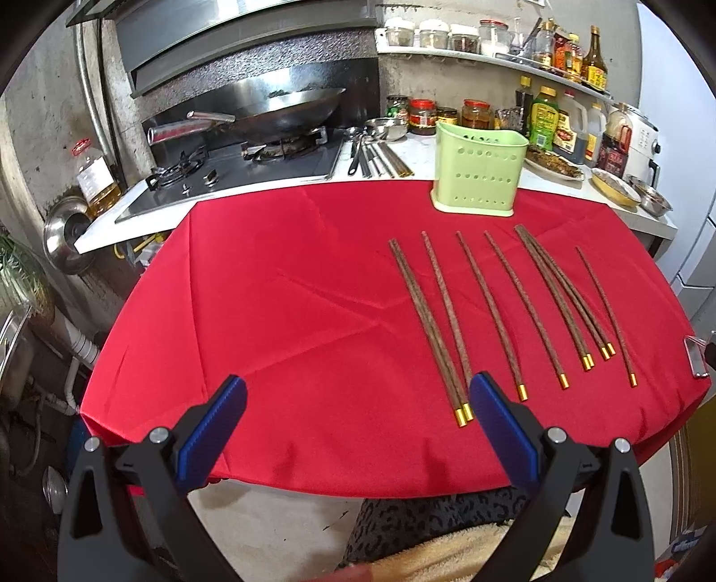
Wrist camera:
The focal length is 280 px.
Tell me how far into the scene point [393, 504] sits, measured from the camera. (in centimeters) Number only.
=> 30.3
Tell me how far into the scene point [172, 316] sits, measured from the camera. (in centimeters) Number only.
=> 31.0
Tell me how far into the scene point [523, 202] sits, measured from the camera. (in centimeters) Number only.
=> 43.4
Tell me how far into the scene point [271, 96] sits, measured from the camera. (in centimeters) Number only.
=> 69.5
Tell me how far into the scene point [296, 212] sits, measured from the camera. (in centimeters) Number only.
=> 44.1
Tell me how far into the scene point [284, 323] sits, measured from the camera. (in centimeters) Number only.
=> 29.3
